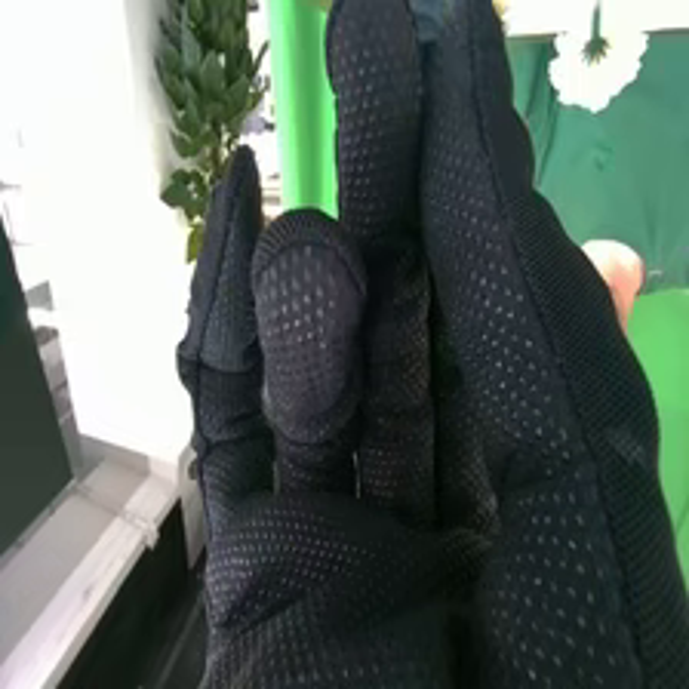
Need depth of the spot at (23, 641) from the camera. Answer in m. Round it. 1.86
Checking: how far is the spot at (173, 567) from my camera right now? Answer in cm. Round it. 244
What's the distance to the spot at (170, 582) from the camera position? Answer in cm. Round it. 242
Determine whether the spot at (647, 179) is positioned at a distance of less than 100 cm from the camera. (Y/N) Y
